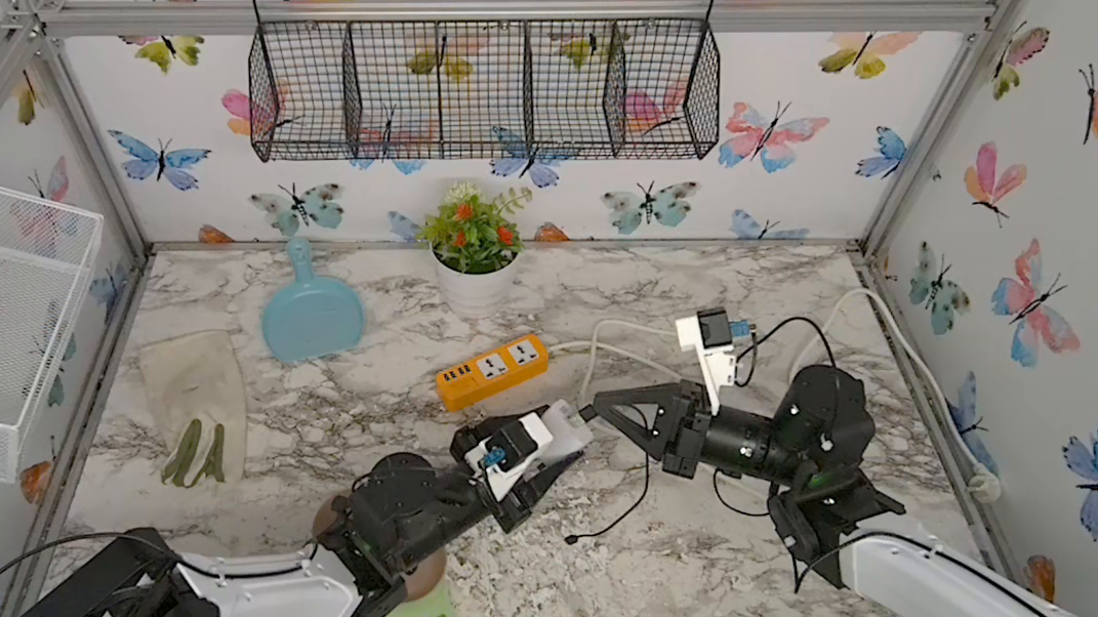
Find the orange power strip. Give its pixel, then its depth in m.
(525, 358), 1.058 m
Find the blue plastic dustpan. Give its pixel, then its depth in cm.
(308, 318), 113.1 cm
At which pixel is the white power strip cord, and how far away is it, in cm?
(990, 489), 97.6 cm
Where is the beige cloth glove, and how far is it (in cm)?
(190, 377), 106.4 cm
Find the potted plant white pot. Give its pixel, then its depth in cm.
(472, 295), 110.3 cm
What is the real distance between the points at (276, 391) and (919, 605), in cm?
78.3
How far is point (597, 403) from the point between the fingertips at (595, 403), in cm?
0.4
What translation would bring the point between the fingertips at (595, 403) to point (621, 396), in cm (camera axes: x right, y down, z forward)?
2.3, -0.8, -1.4
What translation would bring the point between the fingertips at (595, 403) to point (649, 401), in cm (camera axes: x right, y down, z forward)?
4.5, -0.5, -2.7
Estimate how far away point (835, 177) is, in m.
1.170
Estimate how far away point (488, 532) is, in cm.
93.1
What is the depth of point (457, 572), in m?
0.899
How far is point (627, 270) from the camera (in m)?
1.210
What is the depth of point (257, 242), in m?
1.267
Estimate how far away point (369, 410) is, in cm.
104.2
